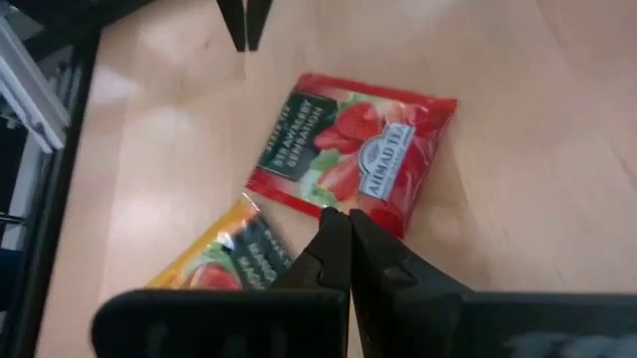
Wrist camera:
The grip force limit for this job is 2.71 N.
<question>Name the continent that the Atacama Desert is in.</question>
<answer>The Atacama Desert is in South America.</answer>
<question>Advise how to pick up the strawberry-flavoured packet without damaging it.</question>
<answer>Pinch it gently by the edges.</answer>
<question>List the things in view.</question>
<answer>A red tea sachet, a yellow-orange sachet and dark gripper parts are seen over a light wood-coloured surface.</answer>
<question>Depth reading at the spot at pixel <353, 117>?</question>
<answer>14.7 cm</answer>
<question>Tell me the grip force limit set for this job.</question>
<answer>2.71 N</answer>
<question>Which one is closer to the lens, the orange tea sachet at <231, 253> or the spot at pixel <465, 253>, in this image?</question>
<answer>the spot at pixel <465, 253></answer>
<question>Is the camera closer to the red tea sachet at <350, 160> than to the spot at pixel <155, 238>? Reply YES or NO.</question>
<answer>YES</answer>
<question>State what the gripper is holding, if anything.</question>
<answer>Nothing, as far as can be seen.</answer>
